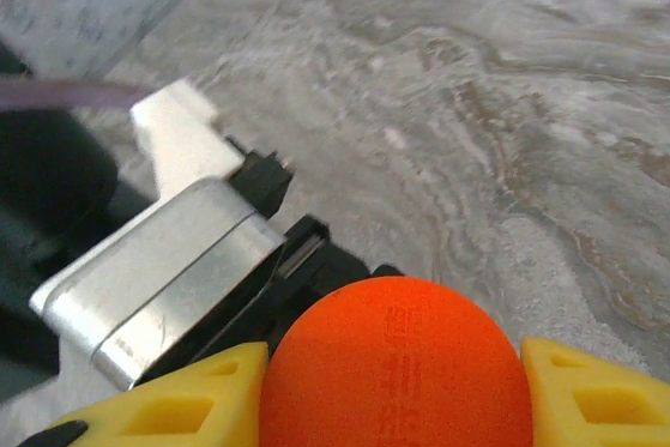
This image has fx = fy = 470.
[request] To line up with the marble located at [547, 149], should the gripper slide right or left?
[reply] Right
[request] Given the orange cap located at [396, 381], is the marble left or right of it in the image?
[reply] Right
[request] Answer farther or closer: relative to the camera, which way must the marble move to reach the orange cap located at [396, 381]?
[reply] Closer
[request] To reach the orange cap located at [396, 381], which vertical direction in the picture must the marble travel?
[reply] Down
